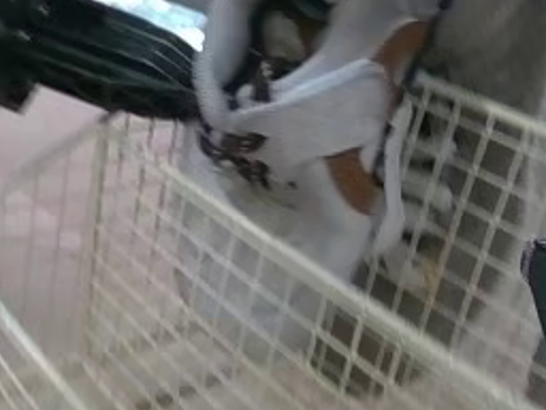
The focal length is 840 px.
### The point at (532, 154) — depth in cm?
27.6 centimetres

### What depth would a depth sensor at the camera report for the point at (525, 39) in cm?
26.2 centimetres

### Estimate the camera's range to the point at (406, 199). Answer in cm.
29.2 centimetres

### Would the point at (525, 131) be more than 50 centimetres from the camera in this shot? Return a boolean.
false

